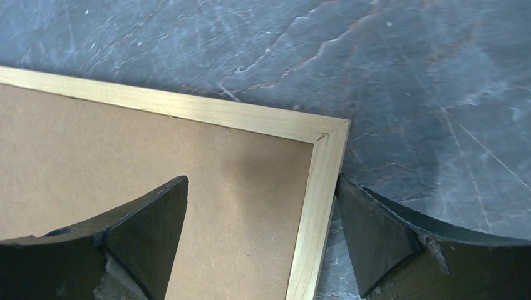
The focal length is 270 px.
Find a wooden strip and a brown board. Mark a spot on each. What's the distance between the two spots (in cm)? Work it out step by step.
Wooden strip: pixel (293, 125), depth ≈ 15.5 cm
Brown board: pixel (89, 152), depth ≈ 21.9 cm
Difference in the image plane ≈ 16.1 cm
Depth difference = 21.9 - 15.5 = 6.4 cm
Straight-line distance = √(difference in the image plane² + depth difference²) = √(16.1² + 6.4²) = 17.3 cm
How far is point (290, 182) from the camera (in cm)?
16.0
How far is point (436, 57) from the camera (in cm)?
13.2
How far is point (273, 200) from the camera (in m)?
0.164
